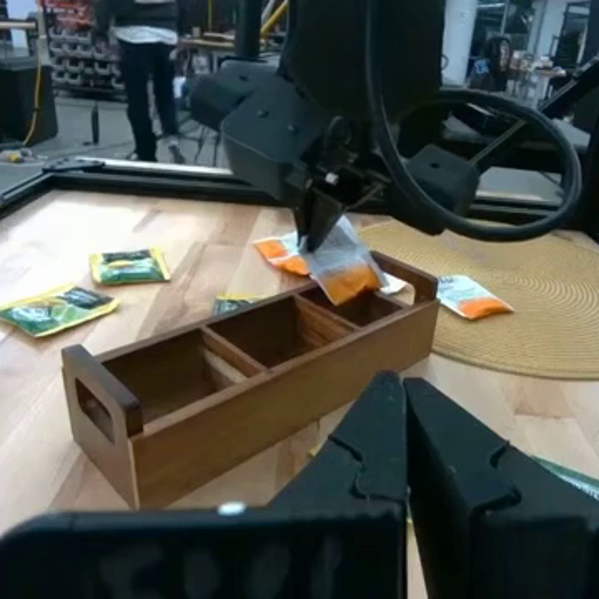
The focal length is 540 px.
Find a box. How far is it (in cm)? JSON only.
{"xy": [245, 375], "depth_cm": 31.4}
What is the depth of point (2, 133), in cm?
337.2
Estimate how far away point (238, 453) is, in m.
0.294
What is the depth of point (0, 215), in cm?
59.3
